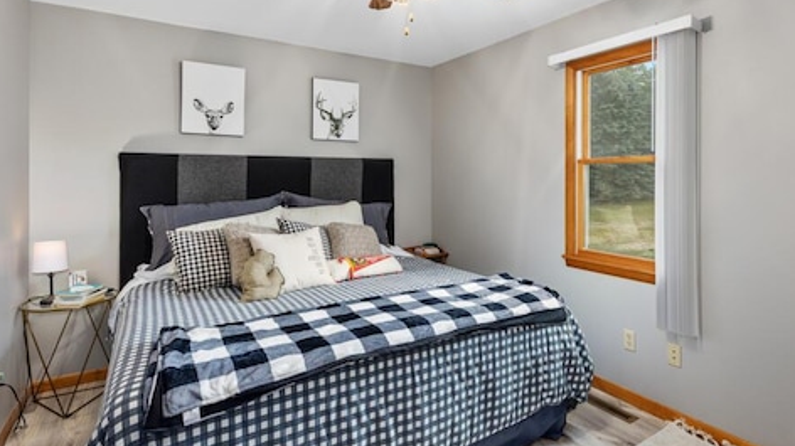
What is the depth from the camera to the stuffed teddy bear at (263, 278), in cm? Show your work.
Opposite edges: (260, 249), (260, 300)
Physical size parallel to the image plane ≈ 25.8 cm
Apparent size = 300 - 249 = 51 px
Focal length ≈ 480 px
Distance from the camera = focal length × physical size / apparent size = 480 × 25.8 / 51 = 242.8 cm
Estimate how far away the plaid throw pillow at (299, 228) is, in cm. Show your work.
Opposite edges: (278, 218), (332, 248)
Physical size parallel to the image plane ≈ 38.3 cm
Apparent size = √((332 - 278)² + (248 - 218)²) = 62 px
Distance from the camera = focal length × physical size / apparent size = 480 × 38.3 / 62 = 296.5 cm
